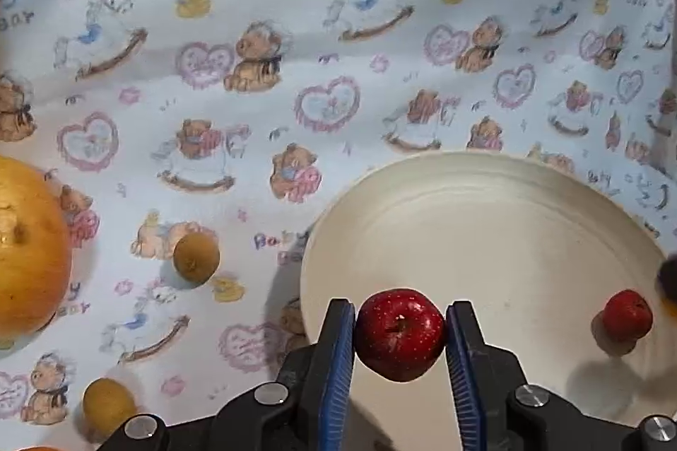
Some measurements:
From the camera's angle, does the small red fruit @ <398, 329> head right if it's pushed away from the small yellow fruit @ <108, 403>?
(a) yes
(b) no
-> a
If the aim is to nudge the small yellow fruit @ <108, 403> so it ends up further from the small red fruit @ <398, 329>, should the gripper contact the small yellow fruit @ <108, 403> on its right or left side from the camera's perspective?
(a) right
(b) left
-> a
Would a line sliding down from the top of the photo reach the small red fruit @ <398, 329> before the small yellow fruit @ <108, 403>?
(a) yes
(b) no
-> a
